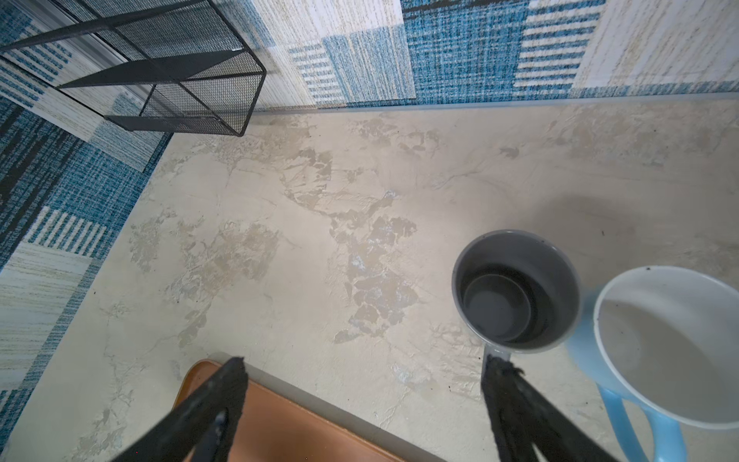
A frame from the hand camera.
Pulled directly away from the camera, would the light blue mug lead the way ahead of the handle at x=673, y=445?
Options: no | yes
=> yes
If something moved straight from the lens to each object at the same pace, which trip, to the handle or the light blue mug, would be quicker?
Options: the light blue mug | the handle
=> the handle
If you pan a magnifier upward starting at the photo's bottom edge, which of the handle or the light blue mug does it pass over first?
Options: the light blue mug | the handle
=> the handle
